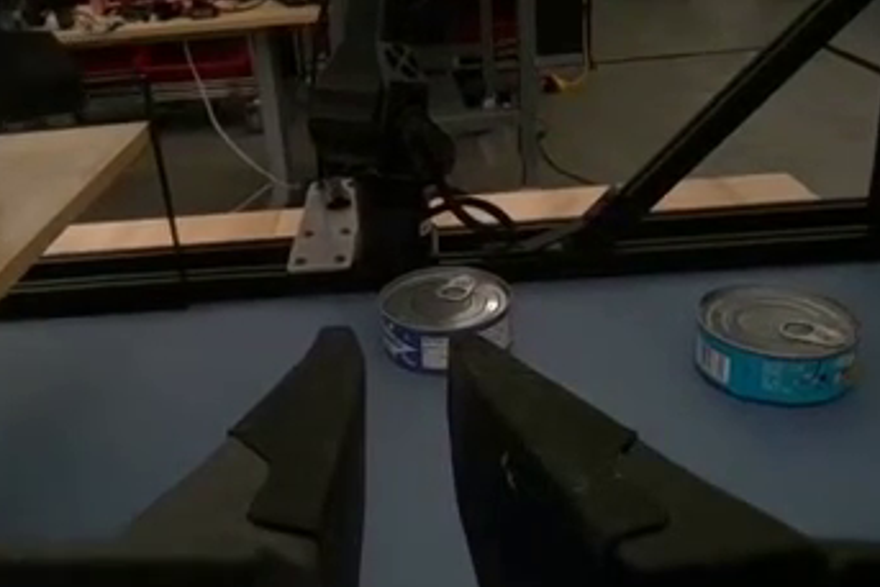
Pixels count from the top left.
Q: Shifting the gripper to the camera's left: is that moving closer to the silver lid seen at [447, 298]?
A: no
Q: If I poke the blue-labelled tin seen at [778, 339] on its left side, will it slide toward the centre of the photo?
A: no
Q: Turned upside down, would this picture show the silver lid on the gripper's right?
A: no
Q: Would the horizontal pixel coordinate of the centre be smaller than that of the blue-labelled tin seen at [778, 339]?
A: yes
